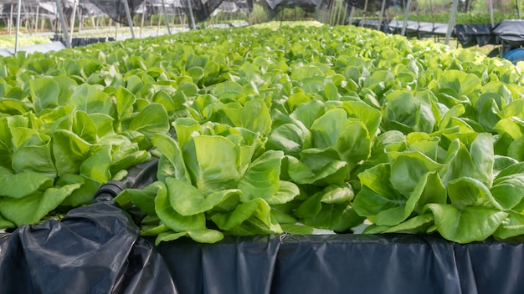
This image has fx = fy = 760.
i need the depth for the crinkled leaf at <466, 222>
The image puts the crinkled leaf at <466, 222> at a depth of 1.096 metres.

